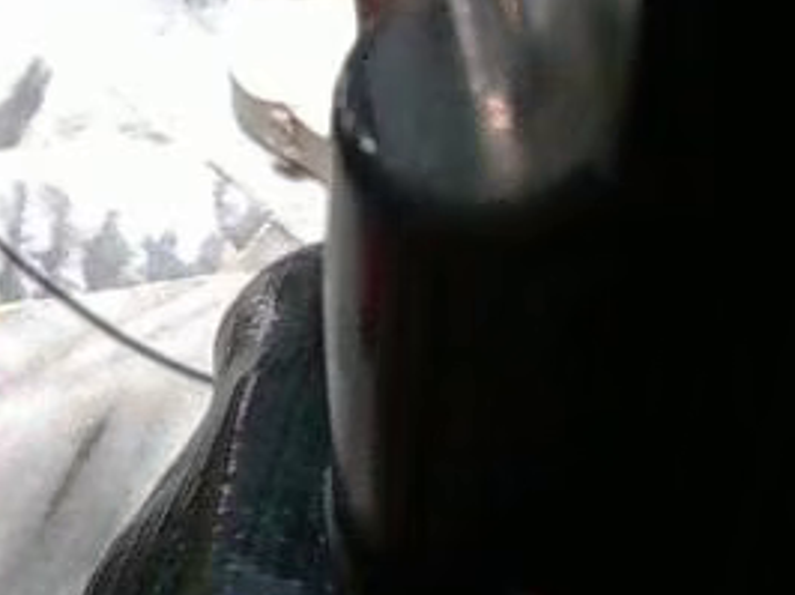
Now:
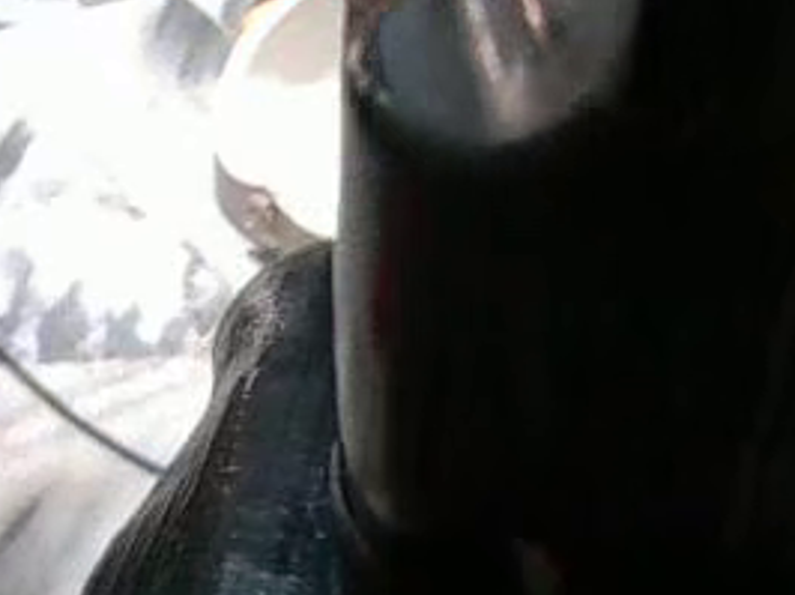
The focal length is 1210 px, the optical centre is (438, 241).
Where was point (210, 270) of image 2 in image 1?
[239, 188]
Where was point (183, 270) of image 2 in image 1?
[213, 190]
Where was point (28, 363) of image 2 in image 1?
[77, 293]
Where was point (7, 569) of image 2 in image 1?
[86, 484]
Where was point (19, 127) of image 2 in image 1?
[36, 66]
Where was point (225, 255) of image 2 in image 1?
[251, 171]
